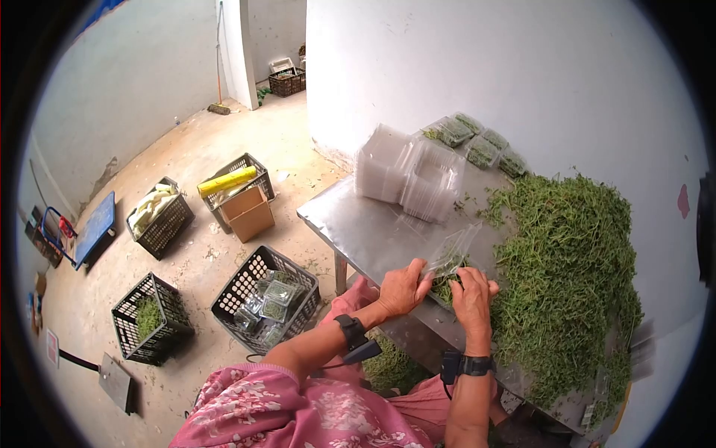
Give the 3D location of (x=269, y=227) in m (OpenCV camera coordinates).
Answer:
(-0.632, -0.024, 1.404)

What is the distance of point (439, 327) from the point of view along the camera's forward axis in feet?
1.40

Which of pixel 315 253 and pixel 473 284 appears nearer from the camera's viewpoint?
pixel 473 284

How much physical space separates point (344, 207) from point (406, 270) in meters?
0.23

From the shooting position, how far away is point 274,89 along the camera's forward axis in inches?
92.11

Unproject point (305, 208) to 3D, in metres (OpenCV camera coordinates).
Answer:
(-0.149, -0.054, 0.546)

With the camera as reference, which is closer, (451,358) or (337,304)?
(451,358)

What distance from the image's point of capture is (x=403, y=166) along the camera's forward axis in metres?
0.47

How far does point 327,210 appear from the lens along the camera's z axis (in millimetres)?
543

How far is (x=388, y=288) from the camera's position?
1.395 feet

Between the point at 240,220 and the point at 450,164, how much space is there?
3.803ft

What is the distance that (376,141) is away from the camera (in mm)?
506

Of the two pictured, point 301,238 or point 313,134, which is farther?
point 313,134

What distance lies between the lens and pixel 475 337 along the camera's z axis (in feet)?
1.10

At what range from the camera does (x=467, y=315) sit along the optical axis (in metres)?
0.35

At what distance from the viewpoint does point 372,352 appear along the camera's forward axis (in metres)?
0.37

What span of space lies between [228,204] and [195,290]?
0.60m

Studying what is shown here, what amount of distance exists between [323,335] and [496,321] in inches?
14.69

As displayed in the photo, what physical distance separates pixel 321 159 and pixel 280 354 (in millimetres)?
1747

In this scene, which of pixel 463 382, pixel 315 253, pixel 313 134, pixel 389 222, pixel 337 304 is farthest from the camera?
pixel 313 134

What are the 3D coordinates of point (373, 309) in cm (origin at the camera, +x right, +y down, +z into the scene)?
(1.3, 14.4, 40.4)

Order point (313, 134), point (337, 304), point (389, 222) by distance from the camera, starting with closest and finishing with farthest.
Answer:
point (389, 222)
point (337, 304)
point (313, 134)

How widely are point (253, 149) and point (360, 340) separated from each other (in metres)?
2.02
